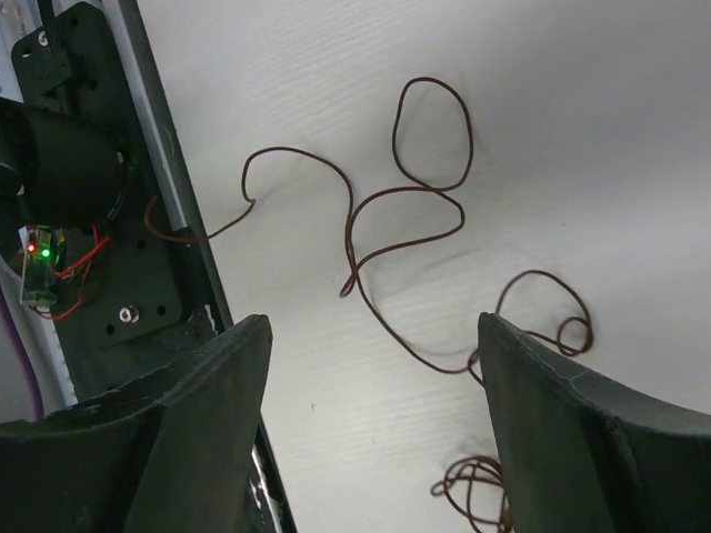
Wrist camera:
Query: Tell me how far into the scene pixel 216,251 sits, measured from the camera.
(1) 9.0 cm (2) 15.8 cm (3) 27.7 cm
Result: 3
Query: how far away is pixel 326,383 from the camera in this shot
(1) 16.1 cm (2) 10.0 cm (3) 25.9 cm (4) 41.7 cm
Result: 3
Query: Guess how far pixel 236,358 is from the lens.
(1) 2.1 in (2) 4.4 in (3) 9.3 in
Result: 2
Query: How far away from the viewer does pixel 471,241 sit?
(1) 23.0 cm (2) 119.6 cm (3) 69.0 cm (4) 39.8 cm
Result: 1
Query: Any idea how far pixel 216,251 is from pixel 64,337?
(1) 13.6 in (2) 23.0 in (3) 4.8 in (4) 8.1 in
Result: 3
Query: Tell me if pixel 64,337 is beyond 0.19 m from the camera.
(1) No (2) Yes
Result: 2
